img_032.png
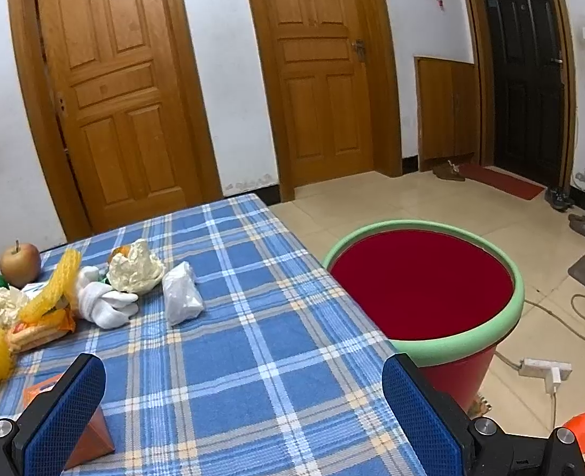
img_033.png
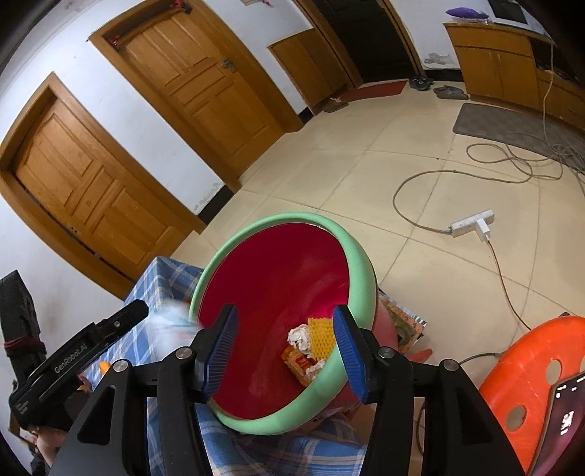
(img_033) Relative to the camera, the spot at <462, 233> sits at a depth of 0.61 m.
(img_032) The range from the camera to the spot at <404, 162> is 2.39 m.
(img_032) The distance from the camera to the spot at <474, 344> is 0.24 m.
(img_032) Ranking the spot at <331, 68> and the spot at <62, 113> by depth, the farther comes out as the spot at <331, 68>.
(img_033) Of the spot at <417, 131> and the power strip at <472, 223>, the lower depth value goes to the power strip at <472, 223>.
